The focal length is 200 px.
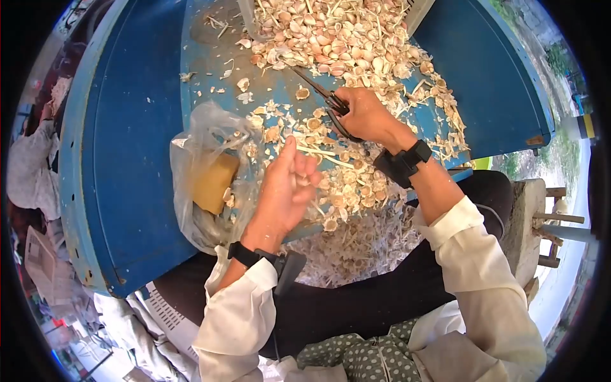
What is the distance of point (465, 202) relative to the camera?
0.17m

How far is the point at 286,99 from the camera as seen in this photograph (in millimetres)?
336

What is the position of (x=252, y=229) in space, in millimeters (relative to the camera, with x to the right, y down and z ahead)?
(-66, 49, 236)

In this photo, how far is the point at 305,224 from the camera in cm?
32.7

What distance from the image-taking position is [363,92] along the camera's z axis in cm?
25.0

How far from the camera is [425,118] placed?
13.54 inches

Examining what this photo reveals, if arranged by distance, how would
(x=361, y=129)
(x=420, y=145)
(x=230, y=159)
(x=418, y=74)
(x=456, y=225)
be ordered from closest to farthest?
(x=456, y=225), (x=420, y=145), (x=361, y=129), (x=230, y=159), (x=418, y=74)

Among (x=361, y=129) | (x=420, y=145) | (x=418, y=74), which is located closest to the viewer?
(x=420, y=145)

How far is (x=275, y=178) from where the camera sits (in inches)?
9.36

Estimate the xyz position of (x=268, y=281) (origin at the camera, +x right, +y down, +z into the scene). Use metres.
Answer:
(-0.048, 0.117, 0.229)

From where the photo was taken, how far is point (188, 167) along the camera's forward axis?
24.1cm

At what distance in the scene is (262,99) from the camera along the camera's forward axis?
0.34m

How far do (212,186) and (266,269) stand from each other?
6.25 inches

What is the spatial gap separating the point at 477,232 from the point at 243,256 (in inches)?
11.98

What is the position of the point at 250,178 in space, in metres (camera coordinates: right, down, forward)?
(-0.093, -0.020, 0.322)

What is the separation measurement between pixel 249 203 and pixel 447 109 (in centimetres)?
45.9

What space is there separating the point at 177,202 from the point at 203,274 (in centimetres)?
10.5

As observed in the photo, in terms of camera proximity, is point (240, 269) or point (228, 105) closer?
point (240, 269)

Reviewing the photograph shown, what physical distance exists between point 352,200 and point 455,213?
175mm

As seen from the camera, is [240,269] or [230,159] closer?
[240,269]

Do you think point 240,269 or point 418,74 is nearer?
point 240,269

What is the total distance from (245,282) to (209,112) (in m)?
0.23

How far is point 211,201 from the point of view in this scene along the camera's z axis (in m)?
0.29
